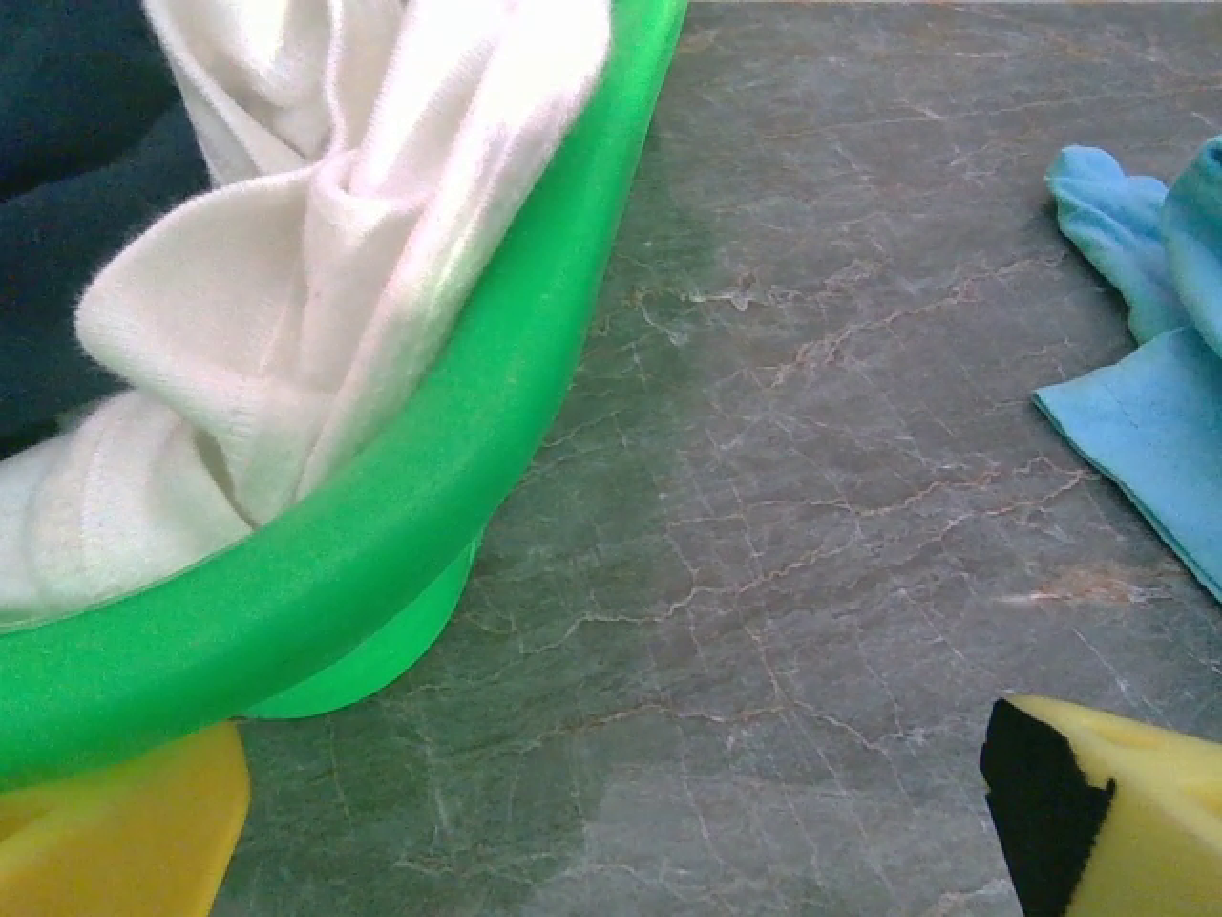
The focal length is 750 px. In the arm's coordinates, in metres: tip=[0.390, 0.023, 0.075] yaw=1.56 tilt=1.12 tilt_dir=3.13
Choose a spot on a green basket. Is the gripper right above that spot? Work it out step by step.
Green basket: at (478, 459)
Where the gripper would land: (616, 848)
Gap right in the image ≈ -0.013 m
Gap up in the image ≈ 0.018 m
Image right, in the arm's axes = (cos(yaw), sin(yaw)) = (cos(1.56), sin(1.56)) = (0.011, 1.000)
Image up, in the arm's axes = (-sin(yaw), cos(yaw)) = (-1.000, 0.011)
Move = gap right × image right + gap up × image up = -0.013 × (0.011, 1.000) + 0.018 × (-1.000, 0.011) = (-0.018, -0.013) m
New position = tip + move = (0.390, 0.023) + (-0.018, -0.013) = (0.372, 0.010) m
Distance to move = √((-0.018)² + (-0.013)²) = 0.022 m
Lined up (within 0.02 m)? 0.022 ≥ 0.02, so no
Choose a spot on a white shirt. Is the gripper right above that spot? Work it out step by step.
White shirt: at (327, 266)
Where the gripper would land: (616, 848)
Gap right in the image ≈ -0.029 m
Gap up in the image ≈ 0.036 m
Image right, in the arm's axes = (cos(yaw), sin(yaw)) = (cos(1.56), sin(1.56)) = (0.011, 1.000)
Image up, in the arm's axes = (-sin(yaw), cos(yaw)) = (-1.000, 0.011)
Move = gap right × image right + gap up × image up = -0.029 × (0.011, 1.000) + 0.036 × (-1.000, 0.011) = (-0.036, -0.029) m
New position = tip + move = (0.390, 0.023) + (-0.036, -0.029) = (0.354, -0.006) m
Distance to move = √((-0.036)² + (-0.029)²) = 0.046 m
Lined up (within 0.02 m)? 0.046 ≥ 0.02, so no
